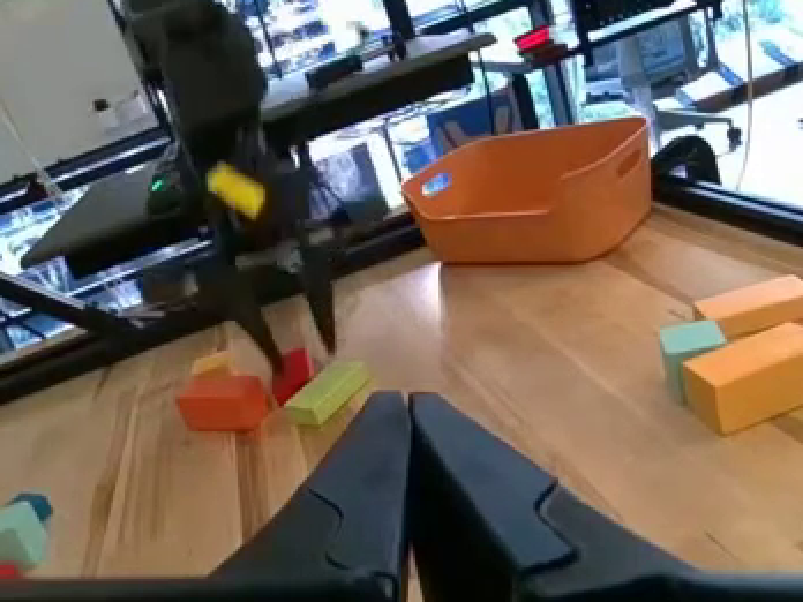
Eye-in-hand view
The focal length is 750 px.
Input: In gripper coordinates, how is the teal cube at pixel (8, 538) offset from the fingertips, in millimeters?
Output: 210 mm to the left; 235 mm down; 268 mm forward
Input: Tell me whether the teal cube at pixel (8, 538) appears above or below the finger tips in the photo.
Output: below
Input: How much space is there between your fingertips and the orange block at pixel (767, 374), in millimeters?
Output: 309 mm
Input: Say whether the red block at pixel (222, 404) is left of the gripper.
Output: yes
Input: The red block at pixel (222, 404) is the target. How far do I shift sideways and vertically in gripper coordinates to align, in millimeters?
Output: 95 mm to the left; 199 mm down
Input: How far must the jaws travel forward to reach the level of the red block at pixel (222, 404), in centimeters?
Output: 36.7 cm
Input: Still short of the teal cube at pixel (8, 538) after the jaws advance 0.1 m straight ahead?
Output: yes
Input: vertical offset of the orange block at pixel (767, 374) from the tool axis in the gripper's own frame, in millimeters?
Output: 103 mm down
